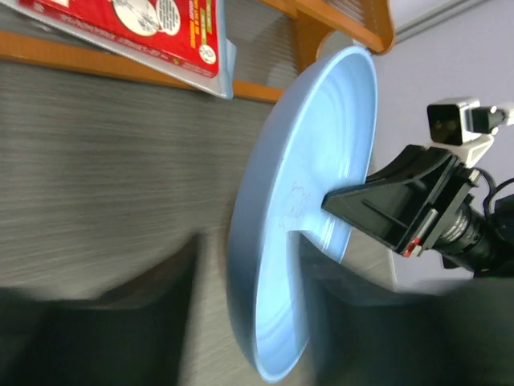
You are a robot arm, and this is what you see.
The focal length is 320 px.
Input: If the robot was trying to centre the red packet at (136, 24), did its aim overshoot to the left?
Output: no
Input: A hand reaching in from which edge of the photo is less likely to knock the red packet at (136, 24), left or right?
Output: right
